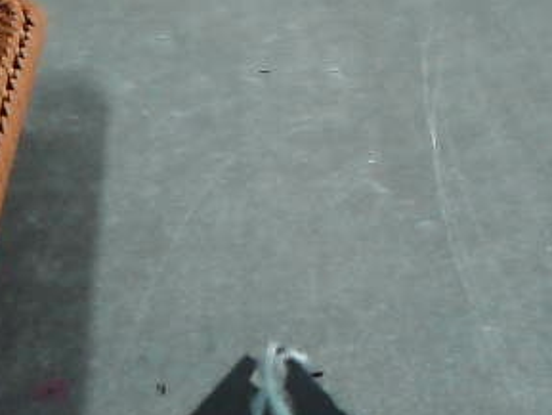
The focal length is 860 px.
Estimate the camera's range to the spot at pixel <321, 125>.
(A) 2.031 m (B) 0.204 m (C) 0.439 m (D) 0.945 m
C
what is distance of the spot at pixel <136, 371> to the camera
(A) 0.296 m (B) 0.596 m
A
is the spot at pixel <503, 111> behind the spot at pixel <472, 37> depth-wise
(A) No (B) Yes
A
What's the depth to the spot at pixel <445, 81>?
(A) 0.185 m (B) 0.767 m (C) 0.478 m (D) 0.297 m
C
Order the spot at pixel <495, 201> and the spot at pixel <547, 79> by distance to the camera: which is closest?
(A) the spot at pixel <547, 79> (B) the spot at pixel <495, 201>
B
